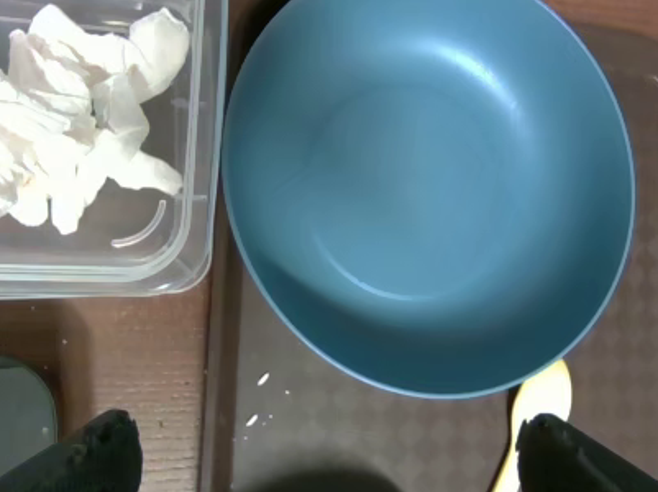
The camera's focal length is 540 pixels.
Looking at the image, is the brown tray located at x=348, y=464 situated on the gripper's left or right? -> Right
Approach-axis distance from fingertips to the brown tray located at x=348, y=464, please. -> About 12.1 cm
